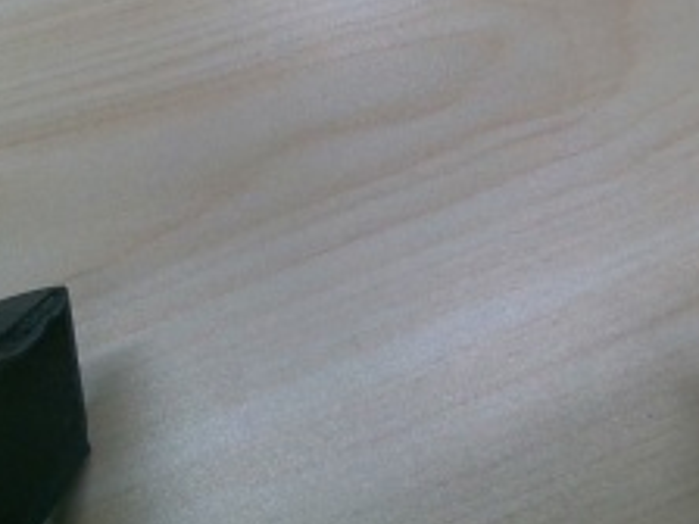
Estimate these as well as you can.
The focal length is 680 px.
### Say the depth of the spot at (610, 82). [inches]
5.1 inches.

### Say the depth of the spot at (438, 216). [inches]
4.6 inches.

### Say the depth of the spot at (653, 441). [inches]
3.9 inches.

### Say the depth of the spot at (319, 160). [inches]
4.8 inches.

